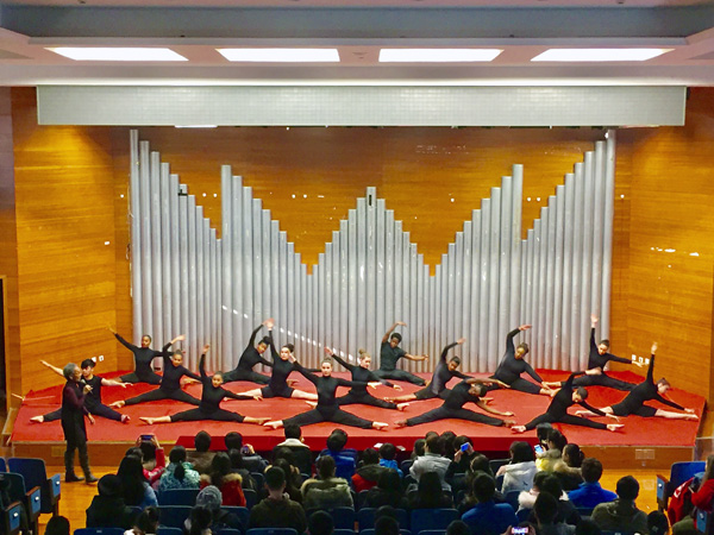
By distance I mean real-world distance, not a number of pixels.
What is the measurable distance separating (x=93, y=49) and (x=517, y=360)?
649 cm

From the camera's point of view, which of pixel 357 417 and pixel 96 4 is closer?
pixel 96 4

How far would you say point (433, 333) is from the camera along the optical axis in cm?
1275

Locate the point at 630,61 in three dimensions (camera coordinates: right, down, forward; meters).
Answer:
(2.37, -1.79, 8.40)

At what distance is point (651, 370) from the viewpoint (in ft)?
34.4

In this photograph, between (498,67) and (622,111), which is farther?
(622,111)

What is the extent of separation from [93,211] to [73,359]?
75.2 inches

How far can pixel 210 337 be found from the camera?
12.8 metres

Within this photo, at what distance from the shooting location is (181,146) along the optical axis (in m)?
12.6

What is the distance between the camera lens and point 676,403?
1112 centimetres

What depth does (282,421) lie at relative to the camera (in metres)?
10.4

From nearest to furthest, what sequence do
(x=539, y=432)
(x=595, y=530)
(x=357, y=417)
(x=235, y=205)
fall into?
(x=595, y=530) → (x=539, y=432) → (x=357, y=417) → (x=235, y=205)

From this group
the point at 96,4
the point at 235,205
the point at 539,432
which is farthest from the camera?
the point at 235,205

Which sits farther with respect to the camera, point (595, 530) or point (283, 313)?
point (283, 313)

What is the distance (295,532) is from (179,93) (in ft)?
20.6

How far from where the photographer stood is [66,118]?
1101 cm

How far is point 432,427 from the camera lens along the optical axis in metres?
10.4

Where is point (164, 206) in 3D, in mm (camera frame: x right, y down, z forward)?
(-2498, -797, 12578)

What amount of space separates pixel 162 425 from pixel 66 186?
3.45m

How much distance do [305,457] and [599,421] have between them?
3.88 m

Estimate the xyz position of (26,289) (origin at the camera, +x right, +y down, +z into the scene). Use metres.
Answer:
(-3.96, 0.26, 11.61)

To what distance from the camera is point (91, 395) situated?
10641mm

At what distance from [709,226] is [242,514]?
284 inches
